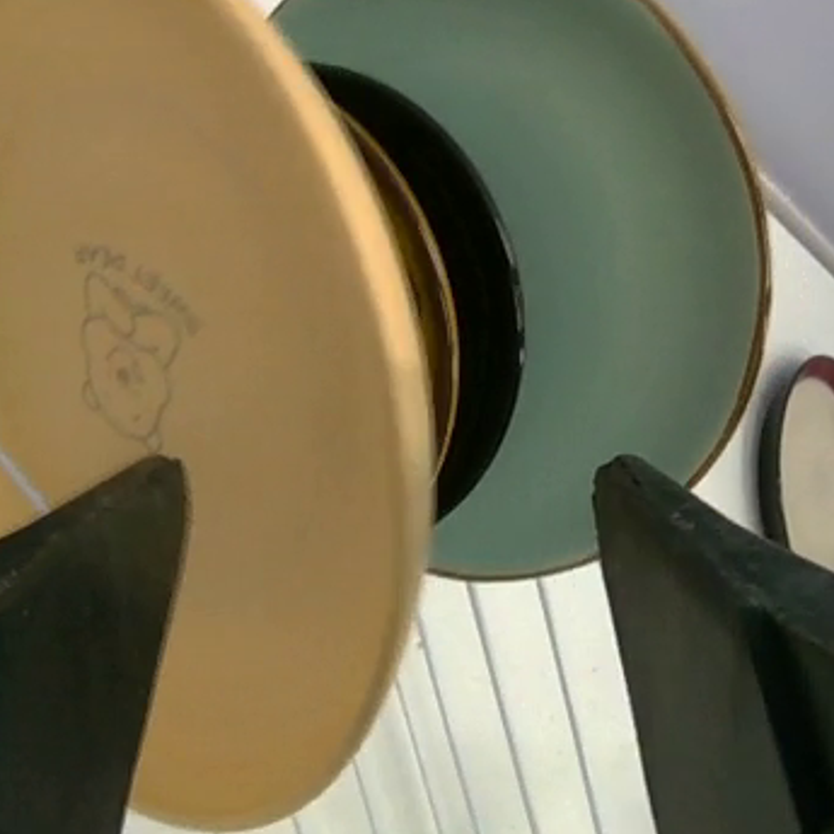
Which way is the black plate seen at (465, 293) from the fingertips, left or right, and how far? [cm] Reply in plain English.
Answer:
I need to move sideways to line up with the black plate seen at (465, 293), and the move is 1.7 centimeters to the right.
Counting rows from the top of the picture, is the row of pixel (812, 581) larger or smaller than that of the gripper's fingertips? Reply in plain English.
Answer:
The row number is larger for pixel (812, 581).
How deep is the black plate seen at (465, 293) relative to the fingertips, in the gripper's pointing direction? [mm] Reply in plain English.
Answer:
Only counting the approach direction, the black plate seen at (465, 293) is forward of the fingertip plane by 94 millimeters.
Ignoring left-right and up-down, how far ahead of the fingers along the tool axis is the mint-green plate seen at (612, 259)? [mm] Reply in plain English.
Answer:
For the fingertips to be even with the mint-green plate seen at (612, 259), the arm must advance 103 millimeters.
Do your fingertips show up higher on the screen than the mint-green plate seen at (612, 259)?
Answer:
No.
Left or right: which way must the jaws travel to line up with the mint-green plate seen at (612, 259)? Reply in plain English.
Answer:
With the gripper as reference, the mint-green plate seen at (612, 259) sits to the right.
